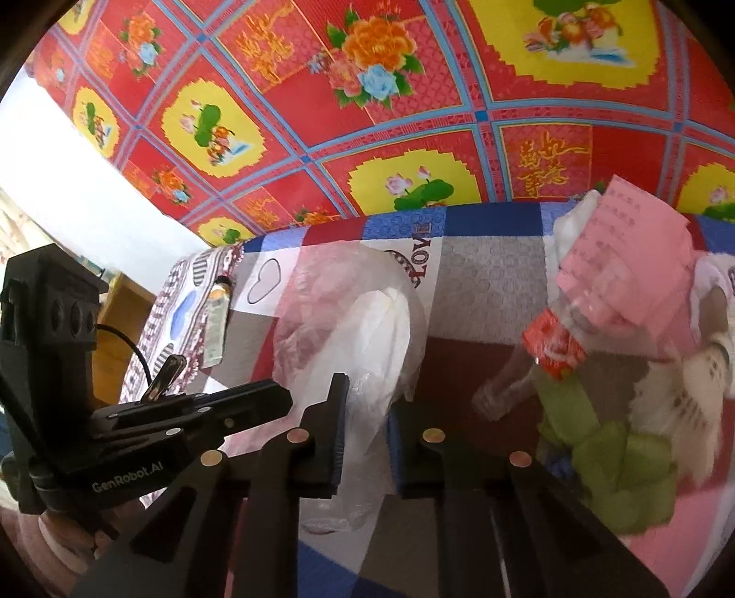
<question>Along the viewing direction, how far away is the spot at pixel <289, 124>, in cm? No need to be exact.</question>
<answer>Looks like 18 centimetres.</answer>
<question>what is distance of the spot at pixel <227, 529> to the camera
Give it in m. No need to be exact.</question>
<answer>It's about 0.05 metres away.</answer>
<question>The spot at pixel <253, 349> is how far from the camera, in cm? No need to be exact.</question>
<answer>The depth is 24 centimetres.</answer>
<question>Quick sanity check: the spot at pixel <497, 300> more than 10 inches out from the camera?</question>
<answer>Nope</answer>
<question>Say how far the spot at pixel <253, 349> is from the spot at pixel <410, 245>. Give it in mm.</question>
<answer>My estimate is 166 millimetres.</answer>
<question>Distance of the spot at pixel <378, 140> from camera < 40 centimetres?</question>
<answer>Yep</answer>
